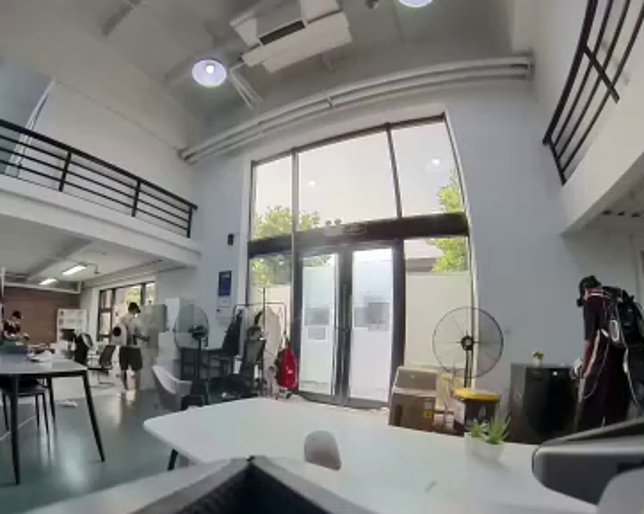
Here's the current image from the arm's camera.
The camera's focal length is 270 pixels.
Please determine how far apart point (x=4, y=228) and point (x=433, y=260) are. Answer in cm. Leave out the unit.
573.4

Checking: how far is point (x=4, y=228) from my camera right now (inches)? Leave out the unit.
79.2

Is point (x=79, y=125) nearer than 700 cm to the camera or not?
yep

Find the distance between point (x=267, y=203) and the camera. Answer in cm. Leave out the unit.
485.5

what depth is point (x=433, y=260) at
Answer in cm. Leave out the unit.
376.4

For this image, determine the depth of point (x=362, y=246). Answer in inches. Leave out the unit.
161.5

